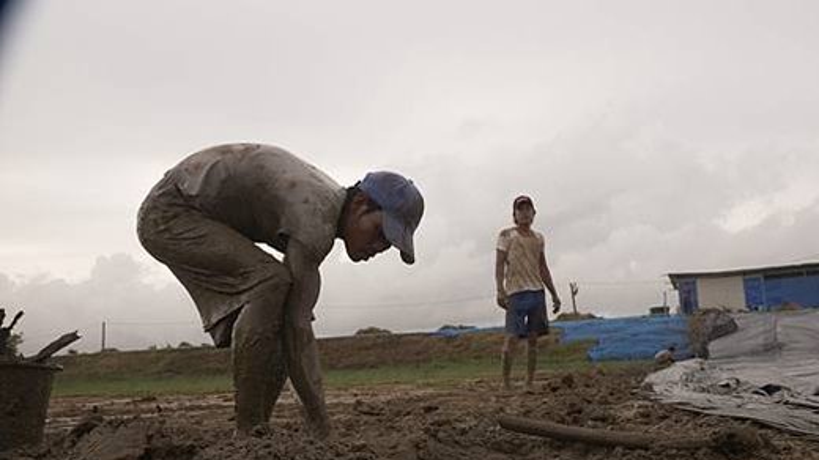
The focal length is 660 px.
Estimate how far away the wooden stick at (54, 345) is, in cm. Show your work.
Edges: (31, 362), (78, 331)
Real size ≈ 27.0 cm
Size in the image = √((78 − 31)² + (362 − 331)²) = 56 px
Depth = focal length × real size ÷ size in the image = 660 × 27.0 ÷ 56 = 318.2 cm
